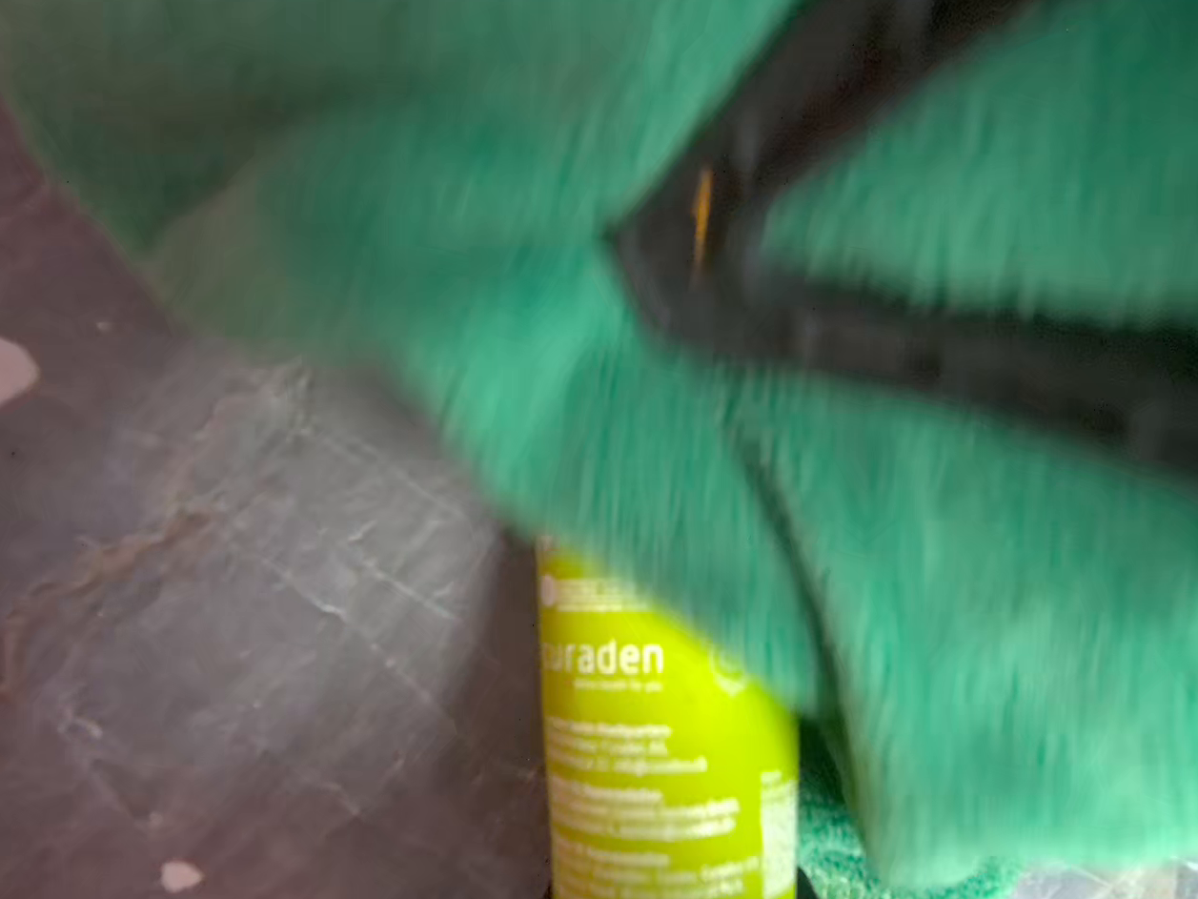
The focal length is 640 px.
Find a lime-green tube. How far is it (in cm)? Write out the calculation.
Position in the image: (666, 736)
Edge pixels: (551, 832), (795, 823)
Size in pixels = √((795 − 551)² + (832 − 823)²) = 244 px
Actual size ≈ 3.0 cm
Distance from the camera = focal length × actual size ÷ size in pixels = 640 × 3.0 ÷ 244 = 7.9 cm
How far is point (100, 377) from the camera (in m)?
0.08
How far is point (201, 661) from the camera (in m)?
0.08
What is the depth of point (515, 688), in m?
0.09
